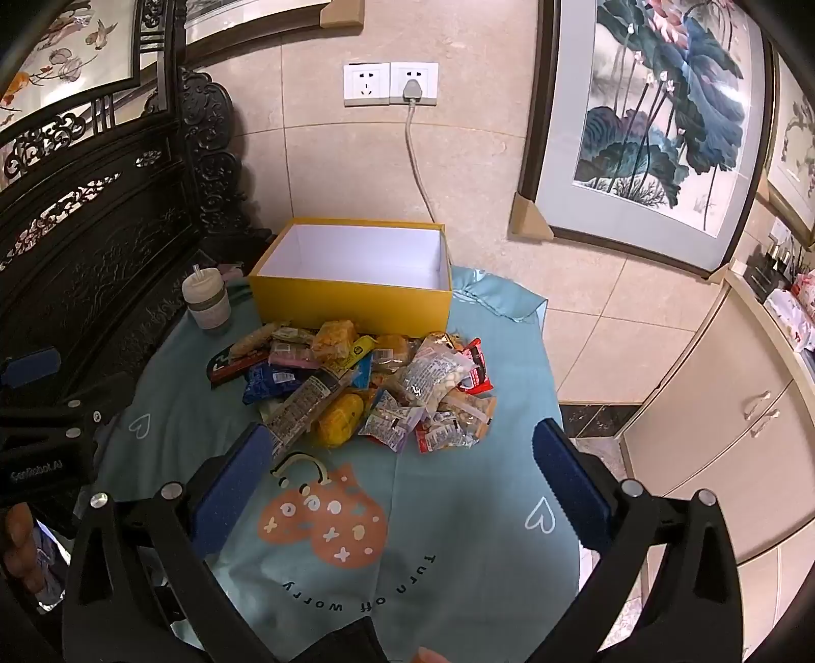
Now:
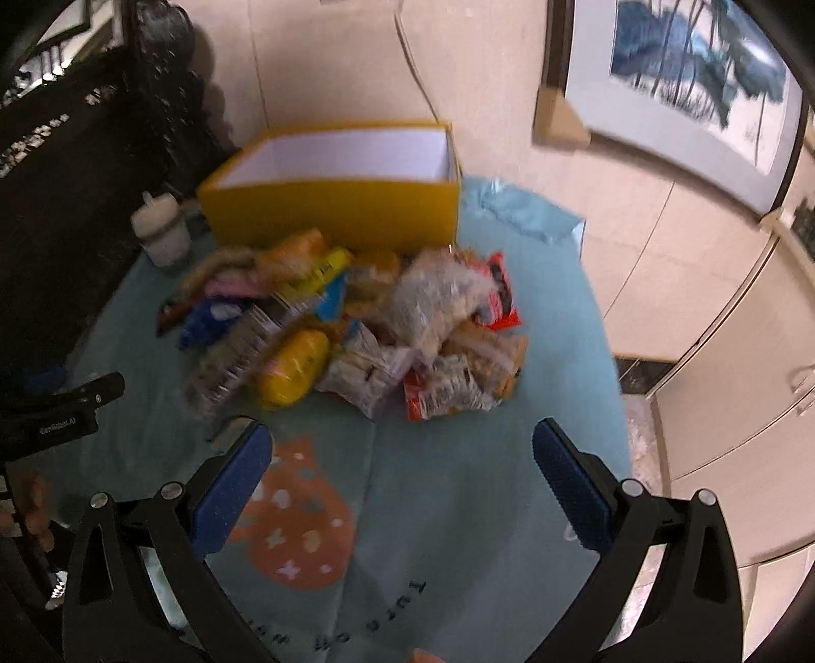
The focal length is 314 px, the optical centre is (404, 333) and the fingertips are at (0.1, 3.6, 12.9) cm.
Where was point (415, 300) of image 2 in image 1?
[422, 376]
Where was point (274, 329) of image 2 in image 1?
[328, 393]
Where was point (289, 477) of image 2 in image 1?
[338, 492]
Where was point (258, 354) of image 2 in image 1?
[317, 409]
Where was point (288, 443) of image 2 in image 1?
[335, 470]
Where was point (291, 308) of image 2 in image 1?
[339, 379]
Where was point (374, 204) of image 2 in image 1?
[388, 302]
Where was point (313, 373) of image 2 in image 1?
[354, 423]
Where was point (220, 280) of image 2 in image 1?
[276, 353]
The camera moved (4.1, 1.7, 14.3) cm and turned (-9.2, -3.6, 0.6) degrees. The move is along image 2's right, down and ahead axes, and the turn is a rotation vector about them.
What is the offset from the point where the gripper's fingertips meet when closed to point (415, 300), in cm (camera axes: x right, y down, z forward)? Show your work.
Same point in image 1: (422, 376)
Lens distortion: small
With the camera's turn undone = (422, 376) rotated by (9.2, 3.6, -0.6) degrees = (442, 325)
Parallax in x = 442 − 415 = 27 px
Pixels from centre = 442 − 404 = 38 px
Depth = (focal length × move right − pixels from centre × move ahead) / parallax = (314 × 4.1 − 38 × 14.3) / 27 = (1287.4 − 543.4) / 27 = 744 / 27 = 27.6 cm
Right of the camera = (x − centre x) × depth / focal length = (415 − 404) × 27.6 / 314 = 1.0 cm
Down from the camera = (y − centre y) × depth / focal length = (300 − 333) × 27.6 / 314 = -2.9 cm
From the fingertips = (right, down, depth) − fingertips = (1.0, -2.9, 27.6) − (0.1, 3.6, 12.9) = (0.9, -6.5, 14.7) cm
If I closed now, would that point be between the fingertips? no
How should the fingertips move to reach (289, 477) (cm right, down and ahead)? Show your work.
Same point in image 1: (338, 492)
Lens distortion: too large to triangulate
Estimated depth ≈ 22.8 cm
Right of the camera ≈ -9.5 cm
Down from the camera ≈ 11.9 cm
From the fingertips = (right, down, depth) − fingertips = (-9.5, 11.9, 22.8) − (0.1, 3.6, 12.9) = (-9.6, 8.3, 9.9) cm
If I closed now, would that point be between the fingertips? no
